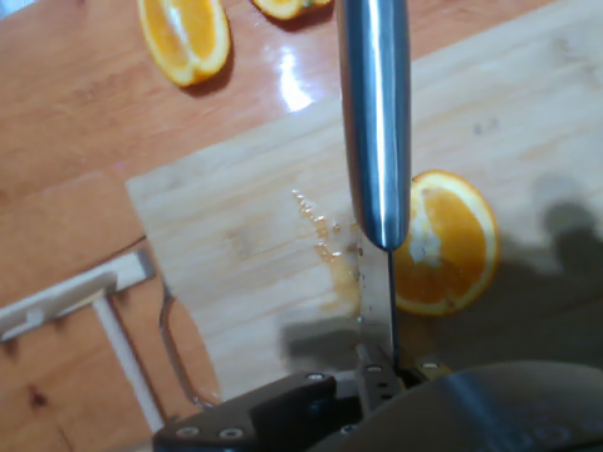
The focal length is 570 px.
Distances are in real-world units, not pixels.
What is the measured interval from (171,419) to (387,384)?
0.285 meters

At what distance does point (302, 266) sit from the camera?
35.3 centimetres

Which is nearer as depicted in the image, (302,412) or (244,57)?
(302,412)

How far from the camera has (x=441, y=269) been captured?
30.9cm

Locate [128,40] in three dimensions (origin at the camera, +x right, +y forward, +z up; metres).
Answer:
(-0.111, 0.364, 0.119)

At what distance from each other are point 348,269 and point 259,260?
5.6 cm

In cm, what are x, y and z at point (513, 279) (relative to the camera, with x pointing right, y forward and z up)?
(12.7, 34.6, -3.2)

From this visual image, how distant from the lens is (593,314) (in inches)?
13.58

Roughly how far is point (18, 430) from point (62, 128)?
8.35 inches

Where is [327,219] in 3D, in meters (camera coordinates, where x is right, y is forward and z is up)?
(0.016, 0.349, 0.004)

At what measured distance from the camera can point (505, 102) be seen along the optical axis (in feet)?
1.103

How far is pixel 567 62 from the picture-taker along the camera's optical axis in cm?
33.2

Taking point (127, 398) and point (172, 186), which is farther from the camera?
point (127, 398)

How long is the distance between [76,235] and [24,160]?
0.060 metres

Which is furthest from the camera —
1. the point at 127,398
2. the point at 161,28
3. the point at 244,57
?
the point at 127,398

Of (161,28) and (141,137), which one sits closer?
(161,28)

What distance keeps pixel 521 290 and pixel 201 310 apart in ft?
0.646

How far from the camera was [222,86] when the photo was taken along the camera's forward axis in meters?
0.363

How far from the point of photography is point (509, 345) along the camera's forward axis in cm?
35.0

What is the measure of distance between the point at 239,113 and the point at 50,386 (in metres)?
0.228

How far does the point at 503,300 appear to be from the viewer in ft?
1.140

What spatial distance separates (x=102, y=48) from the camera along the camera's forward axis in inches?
14.38

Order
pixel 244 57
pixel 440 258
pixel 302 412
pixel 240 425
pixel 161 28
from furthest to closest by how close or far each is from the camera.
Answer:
pixel 244 57
pixel 161 28
pixel 440 258
pixel 302 412
pixel 240 425
